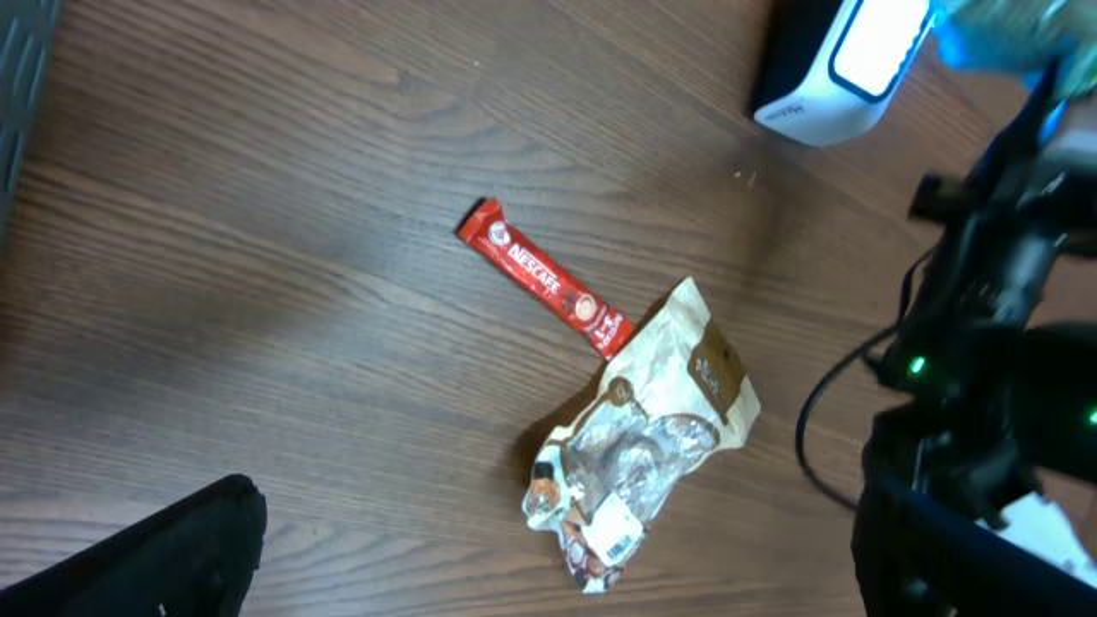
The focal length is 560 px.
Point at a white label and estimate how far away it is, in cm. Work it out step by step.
Position in the image: (614, 532)
Edges: (594, 550), (631, 513)
Apparent size = sqrt((631 - 594)^2 + (550 - 513)^2) = 52 px
Real size ≈ 3.9 cm
Distance from the camera = focal length * real size / apparent size = 560 * 3.9 / 52 = 42.0 cm
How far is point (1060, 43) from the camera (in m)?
0.316
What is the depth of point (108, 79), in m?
0.277
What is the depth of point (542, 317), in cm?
40.0
